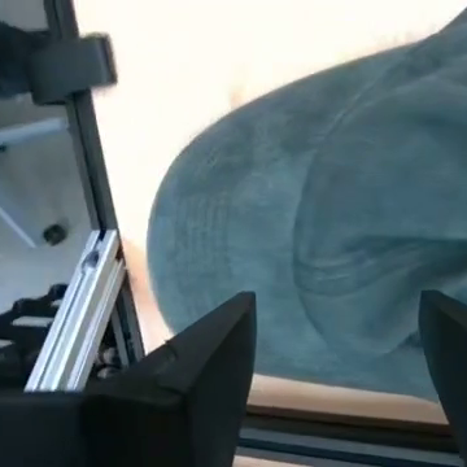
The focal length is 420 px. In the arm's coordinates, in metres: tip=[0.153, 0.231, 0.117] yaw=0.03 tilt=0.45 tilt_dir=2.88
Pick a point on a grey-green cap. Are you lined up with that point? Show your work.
Grey-green cap: at (462, 209)
Where the gripper would land: (385, 254)
Gap right in the image ≈ 0.026 m
Gap up in the image ≈ 0.019 m
Image right, in the arm's axes = (cos(yaw), sin(yaw)) = (cos(0.03), sin(0.03)) = (1.000, 0.030)
Image up, in the arm's axes = (-sin(yaw), cos(yaw)) = (-0.030, 1.000)
Move = gap right × image right + gap up × image up = 0.026 × (1.000, 0.030) + 0.019 × (-0.030, 1.000) = (0.025, 0.020) m
Target = tip + move = (0.153, 0.231) + (0.025, 0.020) = (0.178, 0.251) m
Distance to move = √(0.025² + 0.020²) = 0.032 m
Lined up (within 0.02 m)? 0.032 ≥ 0.02, so no
